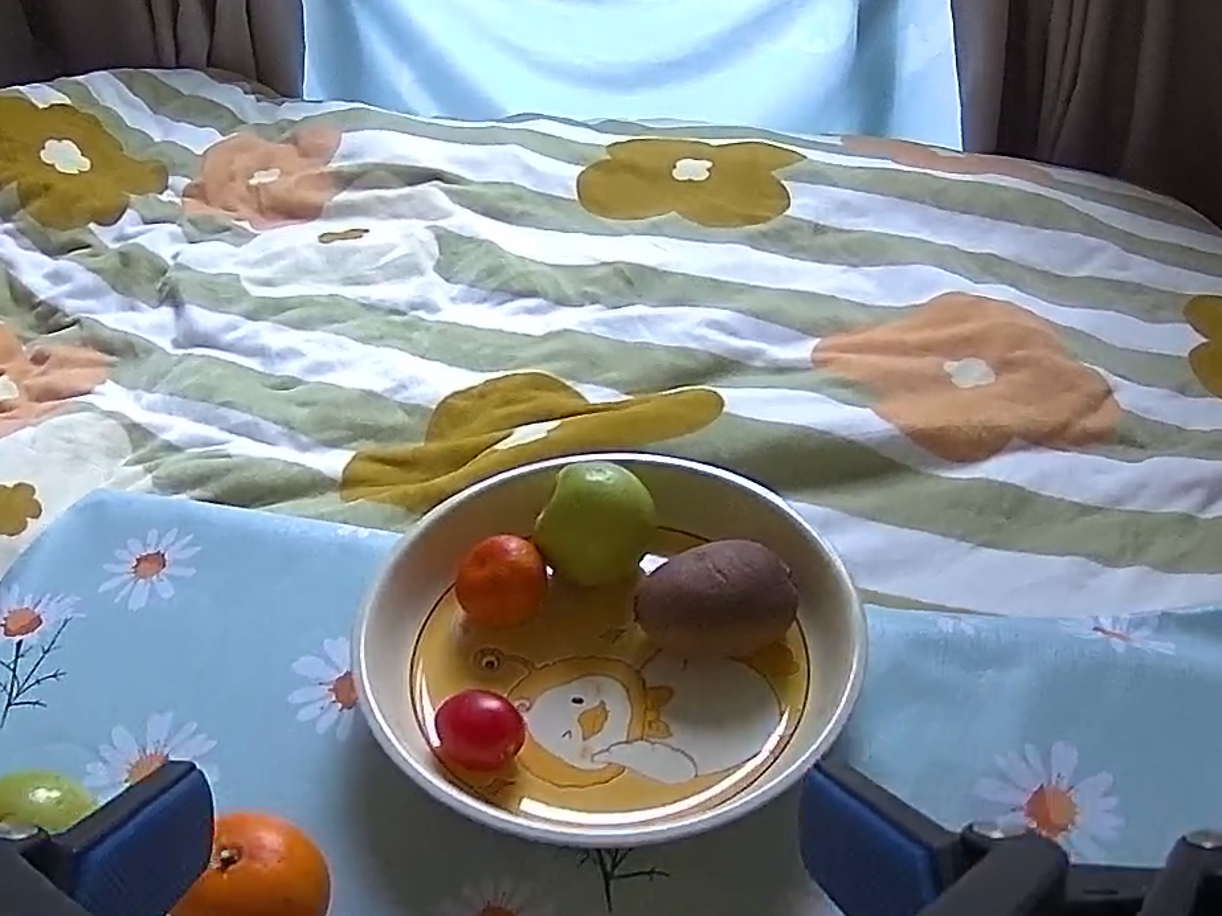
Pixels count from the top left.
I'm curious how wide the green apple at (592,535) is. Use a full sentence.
The physical width of the green apple at (592,535) comes out to 1.8 inches.

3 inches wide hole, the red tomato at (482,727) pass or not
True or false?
True.

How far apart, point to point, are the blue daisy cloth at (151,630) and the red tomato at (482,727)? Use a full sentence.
Between the blue daisy cloth at (151,630) and the red tomato at (482,727), the distance is 7.3 inches.

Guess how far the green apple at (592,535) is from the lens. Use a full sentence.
The green apple at (592,535) is at a depth of 15.9 inches.

